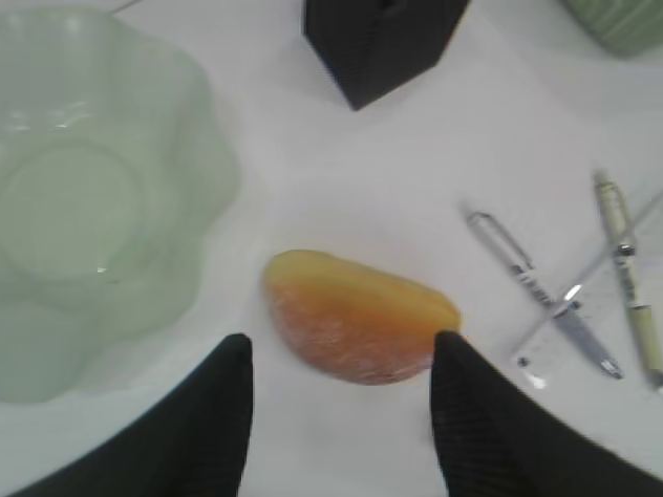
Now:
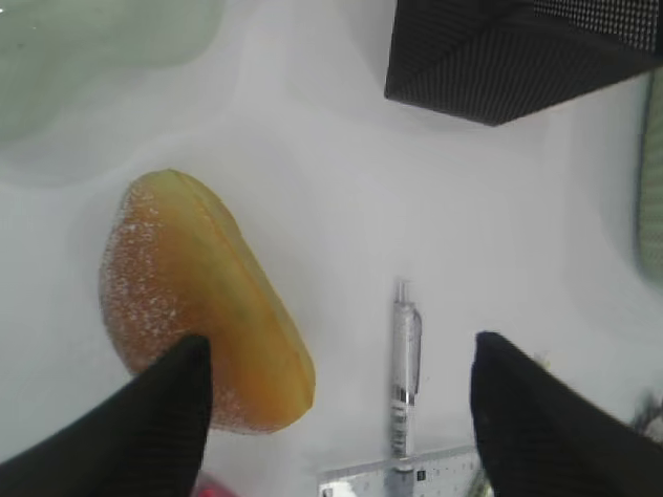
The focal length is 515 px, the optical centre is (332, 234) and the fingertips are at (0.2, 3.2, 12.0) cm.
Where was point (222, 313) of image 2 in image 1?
[363, 303]
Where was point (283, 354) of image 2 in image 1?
[416, 299]
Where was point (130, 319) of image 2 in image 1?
[319, 343]
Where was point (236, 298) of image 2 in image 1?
[364, 290]
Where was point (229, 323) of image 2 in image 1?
[371, 306]
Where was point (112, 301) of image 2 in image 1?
[303, 343]
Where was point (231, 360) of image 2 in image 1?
[389, 323]
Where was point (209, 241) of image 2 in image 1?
[324, 274]
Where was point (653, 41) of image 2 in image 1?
out of view
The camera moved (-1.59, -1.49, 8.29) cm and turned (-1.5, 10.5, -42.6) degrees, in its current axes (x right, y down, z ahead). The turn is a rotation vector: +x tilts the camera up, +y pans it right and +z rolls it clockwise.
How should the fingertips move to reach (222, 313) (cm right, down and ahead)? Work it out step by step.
In image 1: (363, 303)
Lens distortion: small
With the camera's turn undone = (363, 303) rotated by (1.5, -10.5, 42.6) degrees = (226, 260)
Disparity in y = 260 - 313 = -53 px
Pixels from centre = 260 - 234 = 26 px
Depth = (focal length × move down - pixels from centre × move ahead) / disparity = (515 × (-1.49) - 26 × 8.29) / (-53) = (-767.35 - 215.54) / (-53) = -982.89 / (-53) = 18.5 cm
Right of the camera = (x - centre x) × depth / focal length = (222 - 332) × 18.5 / 515 = -4.0 cm
Down from the camera = (y - centre y) × depth / focal length = (313 - 234) × 18.5 / 515 = 2.8 cm
Offset = (right, down, depth) - fingertips = (-4.0, 2.8, 18.5) - (0.2, 3.2, 12.0) = (-4.2, -0.4, 6.5) cm
If I closed now, would that point be between the fingertips? no
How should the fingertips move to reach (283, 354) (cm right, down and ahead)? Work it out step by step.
In image 1: (416, 299)
Lens distortion: small
With the camera's turn undone = (416, 299) rotated by (1.5, -10.5, 42.6) degrees = (268, 292)
Disparity in y = 292 - 354 = -62 px
Pixels from centre = 292 - 234 = 58 px
Depth = (focal length × move down - pixels from centre × move ahead) / disparity = (515 × (-1.49) - 58 × 8.29) / (-62) = (-767.35 - 480.82) / (-62) = -1248.17 / (-62) = 20.1 cm
Right of the camera = (x - centre x) × depth / focal length = (283 - 332) × 20.1 / 515 = -1.9 cm
Down from the camera = (y - centre y) × depth / focal length = (354 - 234) × 20.1 / 515 = 4.7 cm
Offset = (right, down, depth) - fingertips = (-1.9, 4.7, 20.1) - (0.2, 3.2, 12.0) = (-2.1, 1.5, 8.1) cm
If I closed now, would that point be between the fingertips? no
